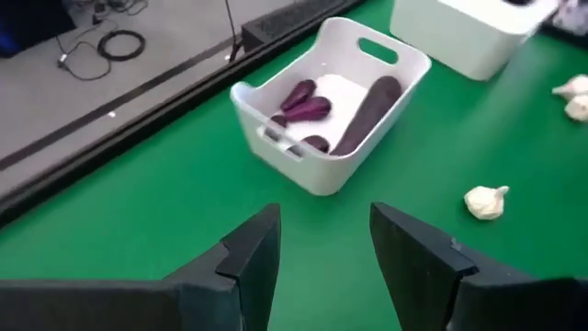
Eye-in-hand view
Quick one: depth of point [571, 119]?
39.9 centimeters
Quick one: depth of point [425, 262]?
6.8 centimeters
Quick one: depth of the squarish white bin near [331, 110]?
38.8 centimeters
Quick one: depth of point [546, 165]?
35.3 centimeters
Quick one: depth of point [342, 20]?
36.6 centimeters
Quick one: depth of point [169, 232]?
29.3 centimeters
